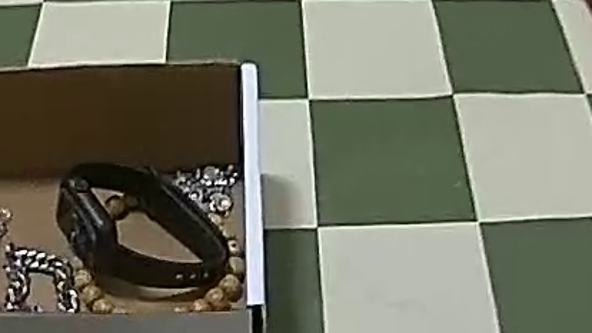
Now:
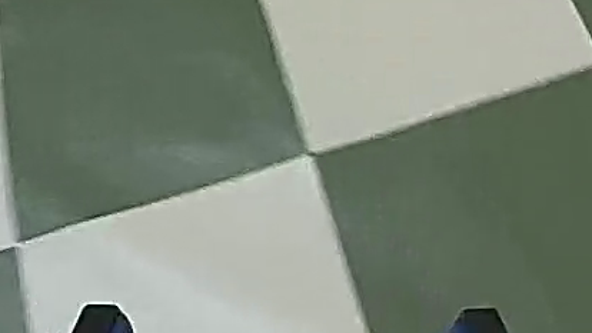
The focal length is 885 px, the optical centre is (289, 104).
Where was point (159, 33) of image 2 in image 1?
out of view
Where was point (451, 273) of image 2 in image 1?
out of view
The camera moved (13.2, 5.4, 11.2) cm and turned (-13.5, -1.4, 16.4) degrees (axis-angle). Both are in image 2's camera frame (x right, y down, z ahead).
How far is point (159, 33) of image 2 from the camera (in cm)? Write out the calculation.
In image 1: out of view, so can't triangulate
Depth ≈ 23.4 cm
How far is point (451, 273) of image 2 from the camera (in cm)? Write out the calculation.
In image 1: out of view, so can't triangulate
Depth ≈ 19.1 cm
